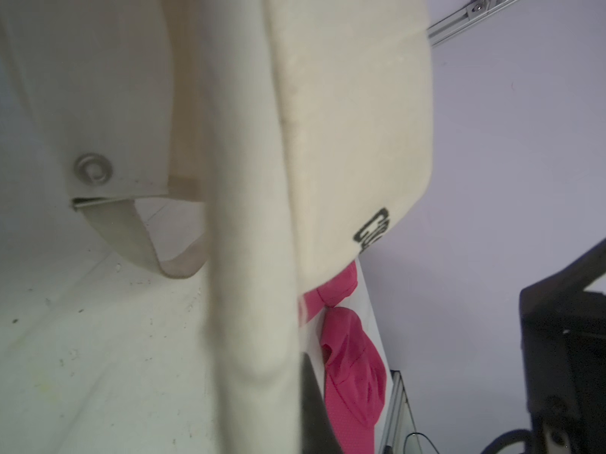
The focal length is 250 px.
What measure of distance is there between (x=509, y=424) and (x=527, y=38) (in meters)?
0.80

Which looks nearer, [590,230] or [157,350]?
[157,350]

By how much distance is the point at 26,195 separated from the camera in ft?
0.47

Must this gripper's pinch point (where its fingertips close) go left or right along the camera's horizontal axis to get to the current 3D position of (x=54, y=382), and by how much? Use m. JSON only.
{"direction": "left", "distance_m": 0.137}

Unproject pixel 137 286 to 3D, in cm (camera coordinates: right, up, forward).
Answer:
(-12.5, -4.2, 18.8)

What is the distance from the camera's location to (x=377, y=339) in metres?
0.64

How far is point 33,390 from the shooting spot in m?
0.13

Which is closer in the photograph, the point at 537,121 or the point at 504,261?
the point at 537,121

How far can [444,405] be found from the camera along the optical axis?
69.2 centimetres

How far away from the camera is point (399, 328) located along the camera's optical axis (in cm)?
71.4

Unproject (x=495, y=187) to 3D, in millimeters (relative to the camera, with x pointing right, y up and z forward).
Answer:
(416, 82, 570)

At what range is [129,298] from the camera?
0.18 m

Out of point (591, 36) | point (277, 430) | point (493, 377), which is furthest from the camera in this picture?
point (493, 377)

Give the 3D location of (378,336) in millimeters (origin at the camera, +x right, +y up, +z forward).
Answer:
(186, -256, 647)

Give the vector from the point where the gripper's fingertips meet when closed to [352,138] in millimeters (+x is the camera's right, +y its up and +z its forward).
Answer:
(19, 76, -15)

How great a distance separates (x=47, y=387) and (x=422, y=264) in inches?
27.02

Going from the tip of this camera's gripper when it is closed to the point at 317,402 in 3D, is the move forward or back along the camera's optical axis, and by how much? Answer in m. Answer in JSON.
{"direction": "back", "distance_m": 0.025}

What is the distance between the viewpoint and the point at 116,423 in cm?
15.9

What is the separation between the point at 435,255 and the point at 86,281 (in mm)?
673

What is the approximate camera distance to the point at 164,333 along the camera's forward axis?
0.20 m

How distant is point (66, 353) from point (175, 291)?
7.7cm

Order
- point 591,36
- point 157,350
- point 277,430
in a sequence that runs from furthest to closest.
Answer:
1. point 591,36
2. point 157,350
3. point 277,430

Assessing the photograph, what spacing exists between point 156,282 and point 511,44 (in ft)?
2.42

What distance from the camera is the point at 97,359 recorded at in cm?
15.8

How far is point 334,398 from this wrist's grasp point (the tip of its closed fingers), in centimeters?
31.0

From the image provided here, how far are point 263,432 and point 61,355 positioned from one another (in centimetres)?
15.8

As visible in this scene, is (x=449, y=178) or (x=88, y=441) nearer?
(x=88, y=441)
